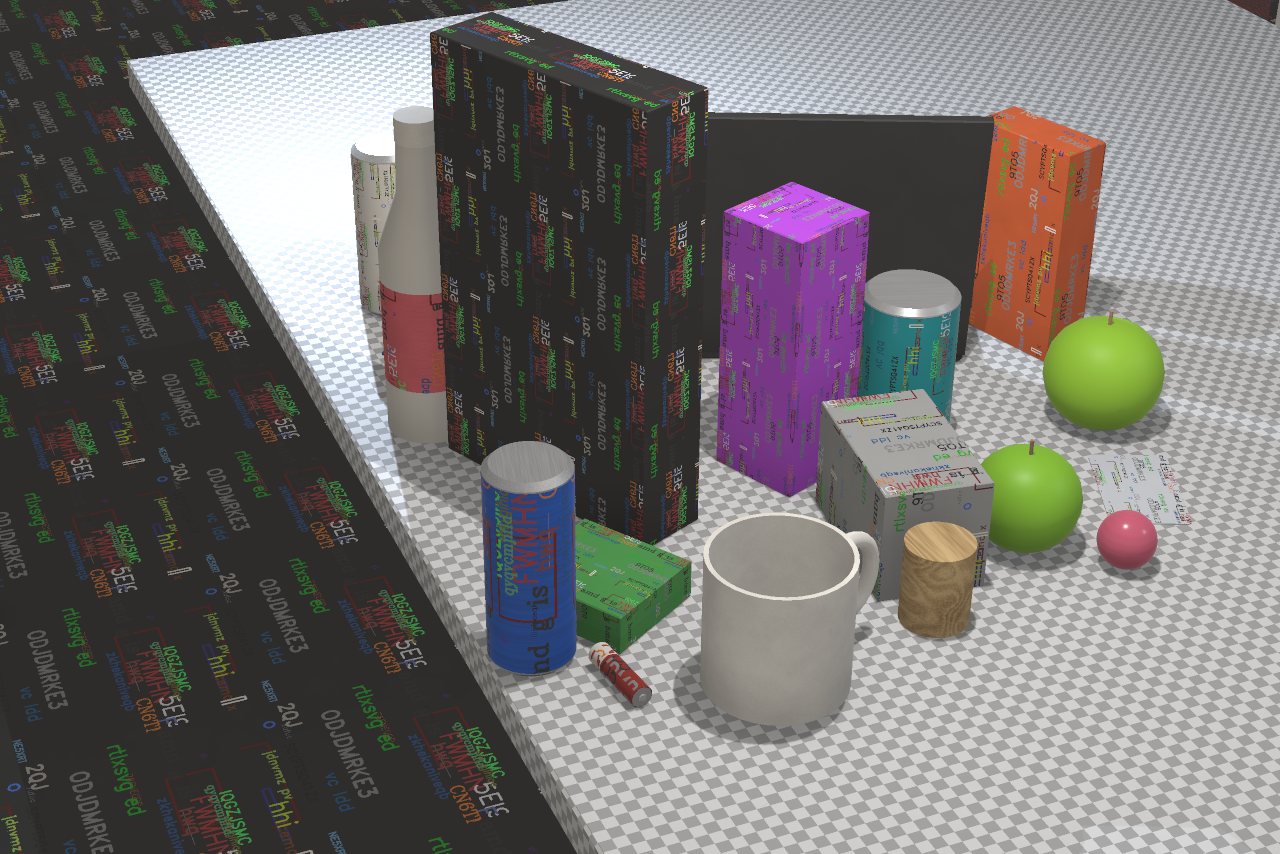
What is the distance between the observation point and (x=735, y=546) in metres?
1.24

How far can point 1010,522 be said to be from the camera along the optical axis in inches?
52.38

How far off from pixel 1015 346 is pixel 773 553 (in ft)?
1.39

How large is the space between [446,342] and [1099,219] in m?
0.65

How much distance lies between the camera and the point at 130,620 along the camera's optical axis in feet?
8.31

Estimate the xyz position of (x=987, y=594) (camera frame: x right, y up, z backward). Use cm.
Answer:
(21.6, -10.4, -132.5)

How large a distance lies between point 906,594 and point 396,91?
946mm

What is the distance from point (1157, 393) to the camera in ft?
4.82

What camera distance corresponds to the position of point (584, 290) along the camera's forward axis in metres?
1.30

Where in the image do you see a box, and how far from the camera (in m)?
(1036, 230), 1.545 m

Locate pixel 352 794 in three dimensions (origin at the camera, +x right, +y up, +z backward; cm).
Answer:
(-30.5, -39.0, -226.6)

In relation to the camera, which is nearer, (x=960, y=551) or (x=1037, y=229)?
(x=960, y=551)

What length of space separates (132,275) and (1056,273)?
208.4 cm

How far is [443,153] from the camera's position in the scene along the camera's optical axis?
1352mm

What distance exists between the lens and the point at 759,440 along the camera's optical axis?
1.42m

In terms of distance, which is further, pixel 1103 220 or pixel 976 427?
pixel 1103 220

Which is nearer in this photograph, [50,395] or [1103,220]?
[1103,220]

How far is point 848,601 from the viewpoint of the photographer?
1.19m
